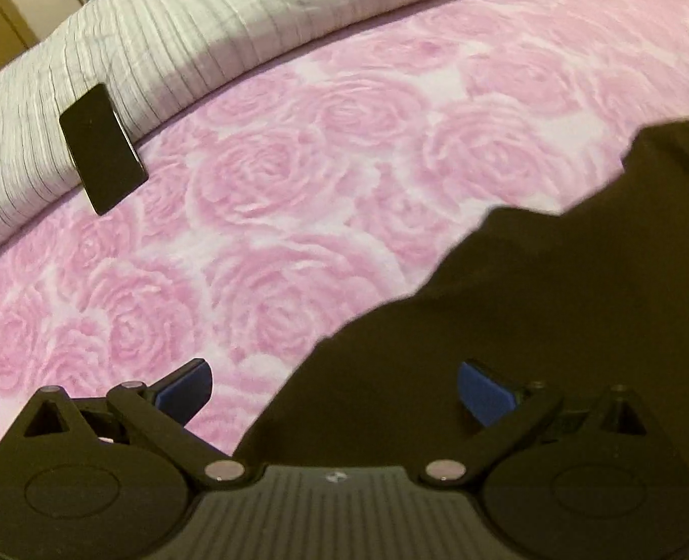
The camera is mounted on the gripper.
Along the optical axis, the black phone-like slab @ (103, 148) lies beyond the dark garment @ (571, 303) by 15.3cm.
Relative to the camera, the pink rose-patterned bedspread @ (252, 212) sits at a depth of 29.5cm.
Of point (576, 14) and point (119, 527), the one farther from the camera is point (576, 14).
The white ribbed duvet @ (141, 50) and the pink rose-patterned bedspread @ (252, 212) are 28.0cm apart.
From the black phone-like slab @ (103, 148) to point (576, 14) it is 64.8cm.
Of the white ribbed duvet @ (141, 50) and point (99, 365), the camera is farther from the white ribbed duvet @ (141, 50).
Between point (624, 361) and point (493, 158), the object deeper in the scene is point (493, 158).
